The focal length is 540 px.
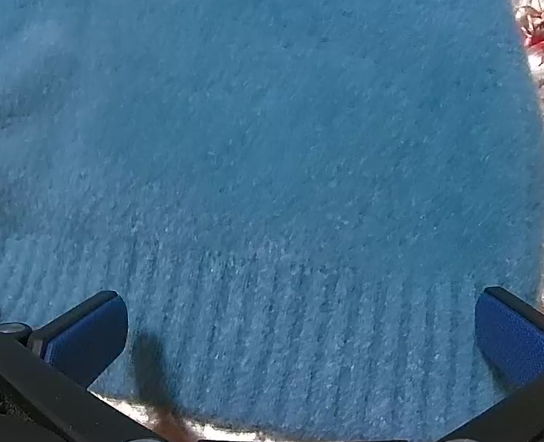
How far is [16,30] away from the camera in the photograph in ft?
0.830

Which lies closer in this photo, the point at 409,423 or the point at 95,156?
the point at 409,423

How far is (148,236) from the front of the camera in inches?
7.07

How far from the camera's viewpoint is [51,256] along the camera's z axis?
0.180 m

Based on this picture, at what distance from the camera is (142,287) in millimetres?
172

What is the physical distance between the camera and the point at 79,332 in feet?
0.341

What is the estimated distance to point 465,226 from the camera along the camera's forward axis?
0.561 feet

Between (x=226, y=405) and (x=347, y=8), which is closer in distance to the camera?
(x=226, y=405)

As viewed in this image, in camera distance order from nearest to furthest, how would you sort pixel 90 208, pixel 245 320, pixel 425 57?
pixel 245 320 → pixel 90 208 → pixel 425 57

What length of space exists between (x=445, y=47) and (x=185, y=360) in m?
0.162

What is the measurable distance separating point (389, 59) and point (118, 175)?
0.390 feet

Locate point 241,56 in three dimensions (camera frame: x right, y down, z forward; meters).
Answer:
(-0.014, -0.070, 0.224)

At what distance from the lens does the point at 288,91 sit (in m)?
0.210

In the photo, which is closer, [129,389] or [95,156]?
[129,389]

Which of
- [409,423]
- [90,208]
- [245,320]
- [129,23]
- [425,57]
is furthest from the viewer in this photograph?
[129,23]

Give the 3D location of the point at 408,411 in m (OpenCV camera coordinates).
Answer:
(0.038, 0.055, 0.145)

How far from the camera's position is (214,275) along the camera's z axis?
0.172 meters

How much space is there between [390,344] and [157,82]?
0.141 meters

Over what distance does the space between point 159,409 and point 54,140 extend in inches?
4.53

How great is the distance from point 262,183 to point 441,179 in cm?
6.2

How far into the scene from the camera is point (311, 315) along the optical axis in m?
0.163

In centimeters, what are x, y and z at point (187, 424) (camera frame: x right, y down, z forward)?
(-2.6, 6.1, 15.2)

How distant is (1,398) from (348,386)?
101 mm
